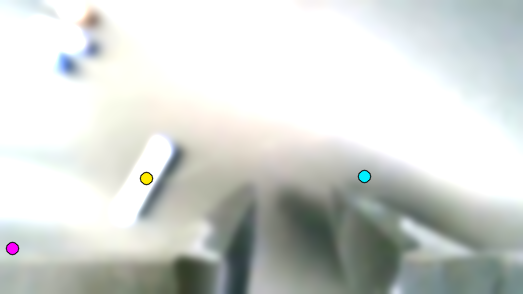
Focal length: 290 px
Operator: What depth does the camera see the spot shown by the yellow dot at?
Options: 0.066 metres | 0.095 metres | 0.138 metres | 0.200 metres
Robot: 0.138 metres
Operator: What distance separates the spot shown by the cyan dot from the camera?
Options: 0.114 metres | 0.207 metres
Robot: 0.114 metres
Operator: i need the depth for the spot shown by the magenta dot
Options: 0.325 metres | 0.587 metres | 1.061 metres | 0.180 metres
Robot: 0.180 metres
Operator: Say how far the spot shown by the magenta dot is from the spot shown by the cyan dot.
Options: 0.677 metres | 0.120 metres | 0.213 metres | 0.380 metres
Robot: 0.213 metres
